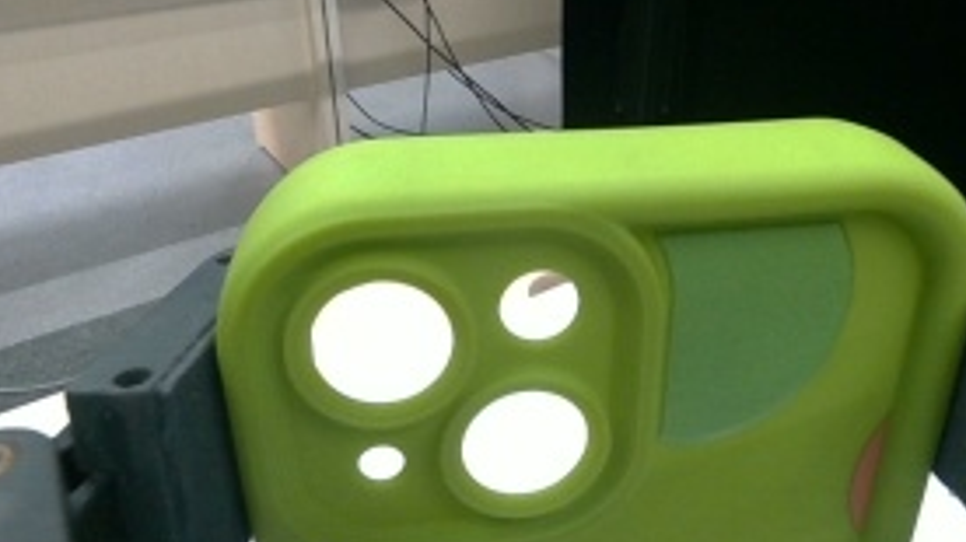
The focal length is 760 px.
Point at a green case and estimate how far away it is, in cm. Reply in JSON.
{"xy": [589, 340], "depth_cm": 7.9}
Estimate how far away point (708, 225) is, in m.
0.075
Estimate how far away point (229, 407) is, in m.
0.077
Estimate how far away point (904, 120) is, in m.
1.141
